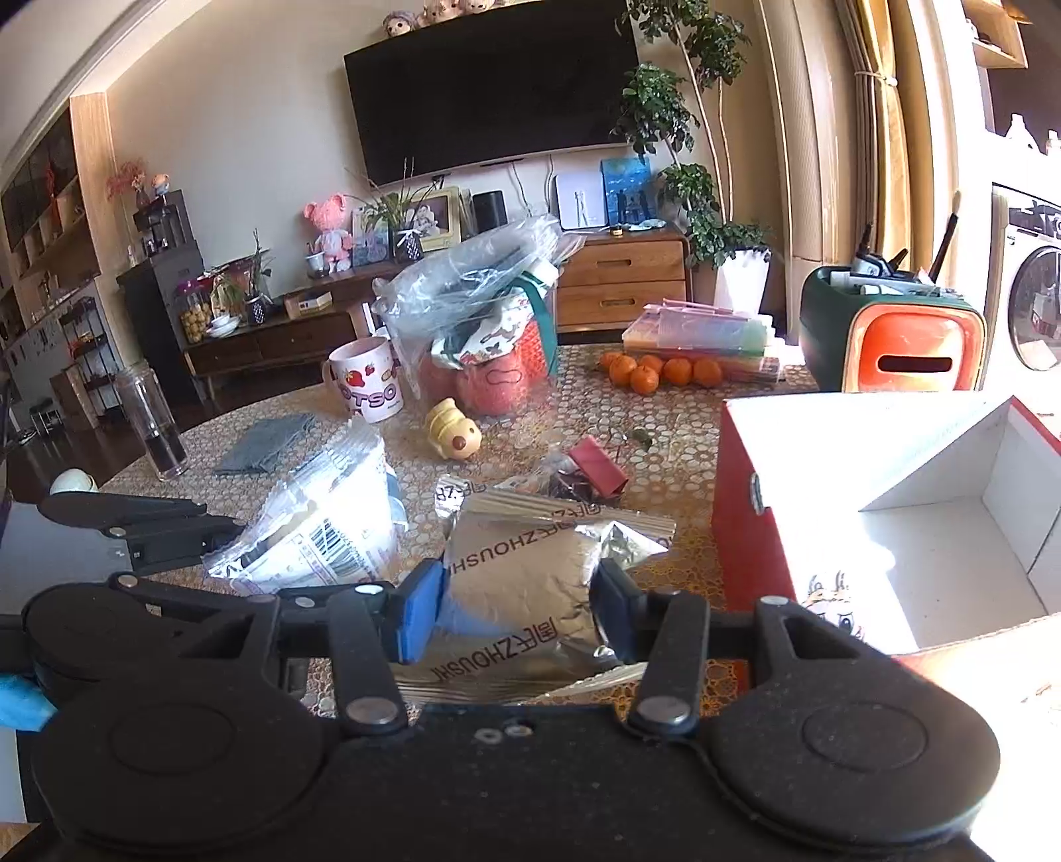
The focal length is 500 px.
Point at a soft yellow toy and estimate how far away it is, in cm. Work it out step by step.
Pixel: (455, 435)
Endpoints: (434, 448), (468, 418)
Span in the image = √((468 - 434)² + (448 - 418)²) = 45 px
True span ≈ 4.5 cm
Distance = focal length × true span / span in the image = 500 × 4.5 / 45 = 50.0 cm
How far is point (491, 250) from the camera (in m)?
0.526
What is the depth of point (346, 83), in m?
1.647
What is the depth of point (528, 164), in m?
1.796
